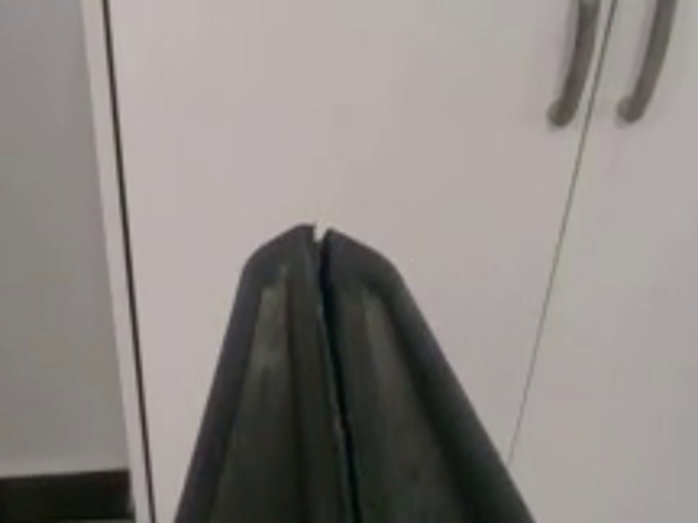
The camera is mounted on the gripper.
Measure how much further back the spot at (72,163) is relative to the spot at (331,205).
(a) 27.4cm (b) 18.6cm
(a)
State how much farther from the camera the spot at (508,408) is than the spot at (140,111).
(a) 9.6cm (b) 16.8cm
(b)
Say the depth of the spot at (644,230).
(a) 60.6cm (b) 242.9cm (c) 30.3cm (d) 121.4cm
(a)
